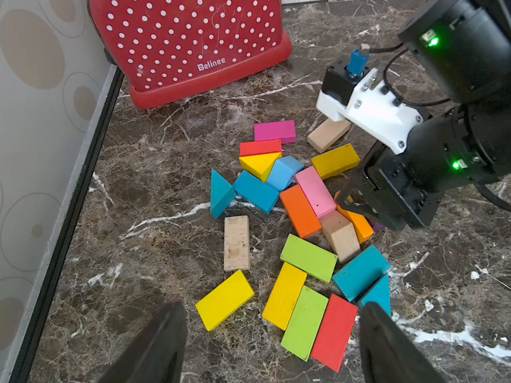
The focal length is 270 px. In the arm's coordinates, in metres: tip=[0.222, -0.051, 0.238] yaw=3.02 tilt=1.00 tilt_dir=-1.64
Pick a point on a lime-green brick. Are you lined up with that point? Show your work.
Lime-green brick: at (300, 334)
Where the gripper would land if lowered straight down: (286, 326)
Offset right in the picture ~ 0.015 m
Offset up in the picture ~ -0.007 m
Picture right, in the arm's axes = (cos(yaw), sin(yaw)) = (cos(3.02), sin(3.02)) = (-0.993, 0.121)
Picture up, in the arm's axes = (-sin(yaw), cos(yaw)) = (-0.121, -0.993)
Move = offset right * picture right + offset up * picture up = 0.015 * (-0.993, 0.121) + (-0.007) * (-0.121, -0.993) = (-0.014, 0.009) m
New position = tip + move = (0.222, -0.051) + (-0.014, 0.009) = (0.208, -0.042) m
Length of the move = sqrt((-0.014)**2 + 0.009**2) = 0.017 m
Lined up (within 0.02 m)? 0.017 < 0.02, so yes
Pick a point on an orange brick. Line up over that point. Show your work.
Orange brick: at (306, 222)
Where the gripper would land if lowered straight down: (286, 326)
Offset right in the picture ~ 0.028 m
Offset up in the picture ~ 0.103 m
Picture right, in the arm's axes = (cos(yaw), sin(yaw)) = (cos(3.02), sin(3.02)) = (-0.993, 0.121)
Picture up, in the arm's axes = (-sin(yaw), cos(yaw)) = (-0.121, -0.993)
Move = offset right * picture right + offset up * picture up = 0.028 * (-0.993, 0.121) + 0.103 * (-0.121, -0.993) = (-0.040, -0.099) m
New position = tip + move = (0.222, -0.051) + (-0.040, -0.099) = (0.182, -0.150) m
Length of the move = sqrt((-0.040)**2 + (-0.099)**2) = 0.107 m
Lined up already (within 0.02 m)? 0.107 >= 0.02, so no
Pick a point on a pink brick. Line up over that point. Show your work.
Pink brick: at (311, 183)
Where the gripper would land if lowered straight down: (286, 326)
Offset right in the picture ~ 0.038 m
Offset up in the picture ~ 0.151 m
Picture right, in the arm's axes = (cos(yaw), sin(yaw)) = (cos(3.02), sin(3.02)) = (-0.993, 0.121)
Picture up, in the arm's axes = (-sin(yaw), cos(yaw)) = (-0.121, -0.993)
Move = offset right * picture right + offset up * picture up = 0.038 * (-0.993, 0.121) + 0.151 * (-0.121, -0.993) = (-0.056, -0.145) m
New position = tip + move = (0.222, -0.051) + (-0.056, -0.145) = (0.166, -0.196) m
Length of the move = sqrt((-0.056)**2 + (-0.145)**2) = 0.155 m
Lined up already (within 0.02 m)? 0.155 >= 0.02, so no
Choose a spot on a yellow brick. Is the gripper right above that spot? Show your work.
Yellow brick: at (221, 302)
Where the gripper would land if lowered straight down: (286, 326)
Offset right in the picture ~ -0.070 m
Offset up in the picture ~ 0.022 m
Picture right, in the arm's axes = (cos(yaw), sin(yaw)) = (cos(3.02), sin(3.02)) = (-0.993, 0.121)
Picture up, in the arm's axes = (-sin(yaw), cos(yaw)) = (-0.121, -0.993)
Move = offset right * picture right + offset up * picture up = -0.070 * (-0.993, 0.121) + 0.022 * (-0.121, -0.993) = (0.067, -0.030) m
New position = tip + move = (0.222, -0.051) + (0.067, -0.030) = (0.289, -0.081) m
Length of the move = sqrt(0.067**2 + (-0.030)**2) = 0.073 m
Lined up (within 0.02 m)? 0.073 >= 0.02, so no
